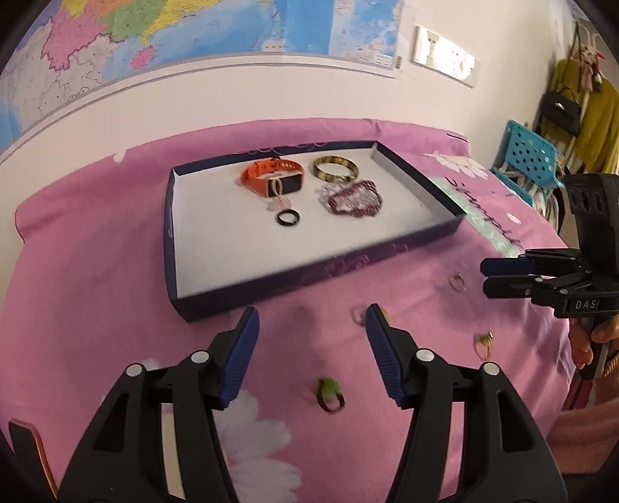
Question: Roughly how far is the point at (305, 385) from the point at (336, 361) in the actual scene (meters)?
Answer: around 0.027 m

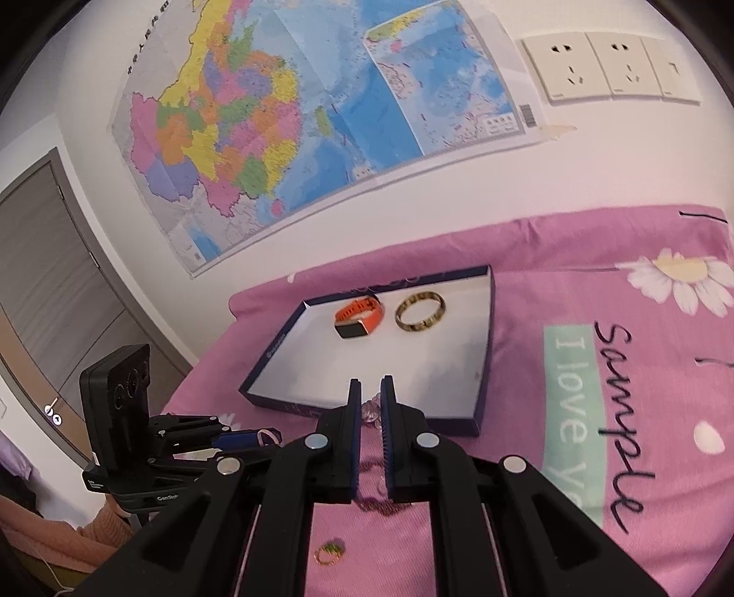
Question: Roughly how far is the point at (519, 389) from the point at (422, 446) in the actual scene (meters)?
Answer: around 0.166 m

